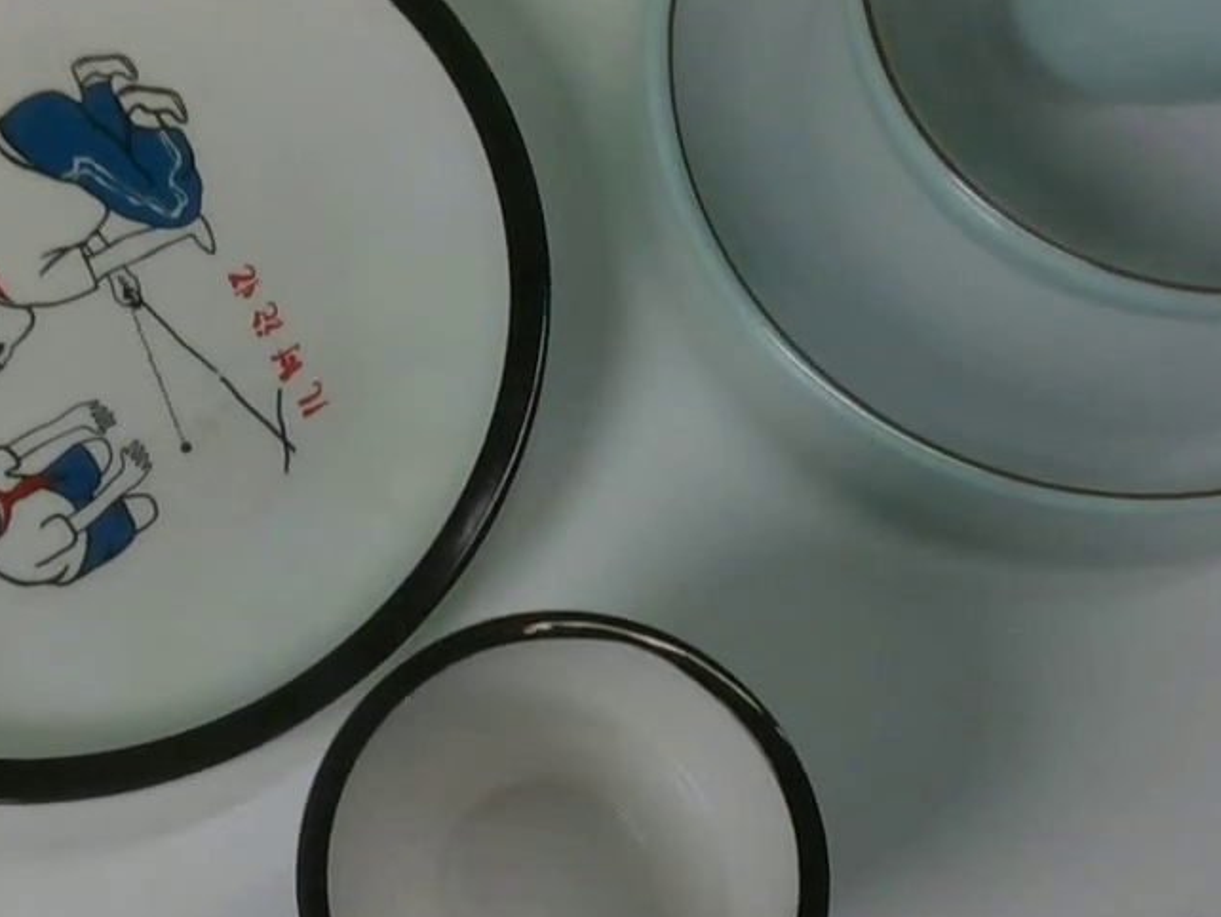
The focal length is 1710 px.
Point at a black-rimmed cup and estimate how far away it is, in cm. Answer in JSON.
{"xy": [563, 858], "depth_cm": 31.5}
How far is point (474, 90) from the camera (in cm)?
32.4
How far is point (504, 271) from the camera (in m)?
0.323
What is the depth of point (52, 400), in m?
0.331
